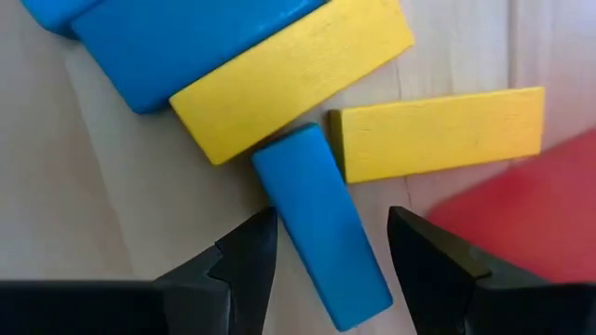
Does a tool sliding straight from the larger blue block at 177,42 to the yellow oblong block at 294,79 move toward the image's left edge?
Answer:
no
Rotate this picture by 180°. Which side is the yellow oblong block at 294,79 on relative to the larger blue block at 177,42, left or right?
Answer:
left
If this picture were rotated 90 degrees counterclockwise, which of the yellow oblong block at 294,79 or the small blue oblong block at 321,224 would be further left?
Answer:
the yellow oblong block
